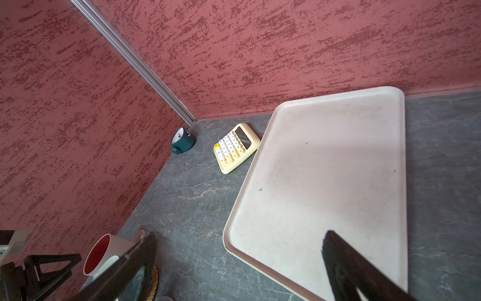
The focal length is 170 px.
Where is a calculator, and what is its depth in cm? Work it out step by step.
Pixel: (238, 145)
Edge pixels: (217, 162), (253, 131)
Span in pixels = sqrt((253 - 217)**2 + (162 - 131)**2) = 48 px
Real span ~ 12.9 cm
Distance = focal length * real span / span in pixels = 170 * 12.9 / 48 = 45.7 cm
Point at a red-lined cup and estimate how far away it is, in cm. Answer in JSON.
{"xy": [111, 246], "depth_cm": 41.0}
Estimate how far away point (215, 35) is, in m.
0.425
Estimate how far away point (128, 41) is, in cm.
60.2
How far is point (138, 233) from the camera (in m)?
0.517
